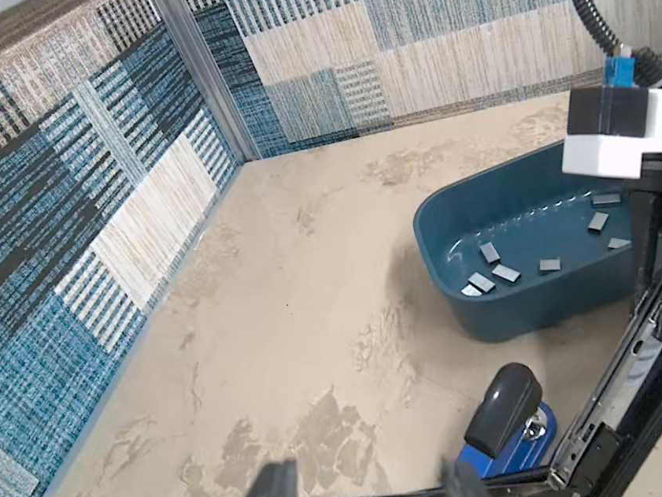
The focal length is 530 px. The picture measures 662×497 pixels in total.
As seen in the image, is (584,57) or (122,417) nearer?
(122,417)

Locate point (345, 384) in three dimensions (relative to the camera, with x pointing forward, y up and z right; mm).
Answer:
(506, -115, 15)

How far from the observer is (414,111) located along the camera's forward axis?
2.839 feet

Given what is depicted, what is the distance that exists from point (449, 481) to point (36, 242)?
2.057ft

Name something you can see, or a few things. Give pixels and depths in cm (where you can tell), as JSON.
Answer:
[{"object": "teal tub", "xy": [530, 308], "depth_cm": 43.6}, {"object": "black stapler", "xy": [621, 387], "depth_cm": 30.3}, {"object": "staples", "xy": [486, 280]}]

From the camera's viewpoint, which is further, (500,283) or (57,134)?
(57,134)

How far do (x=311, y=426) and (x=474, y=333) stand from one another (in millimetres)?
163

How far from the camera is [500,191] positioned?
21.65 inches

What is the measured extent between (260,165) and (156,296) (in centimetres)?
27.3

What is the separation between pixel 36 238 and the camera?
2.013ft

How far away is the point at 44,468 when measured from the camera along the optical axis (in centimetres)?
59.3

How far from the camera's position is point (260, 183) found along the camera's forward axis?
0.864m

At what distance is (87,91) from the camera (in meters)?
0.696

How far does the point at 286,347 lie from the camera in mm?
570

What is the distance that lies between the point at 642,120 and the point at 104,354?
62.6cm

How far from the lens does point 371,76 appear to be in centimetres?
84.2

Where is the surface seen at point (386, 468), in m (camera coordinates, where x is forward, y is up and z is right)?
(0.433, -0.158, 0.044)

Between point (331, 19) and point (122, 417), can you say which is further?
point (331, 19)
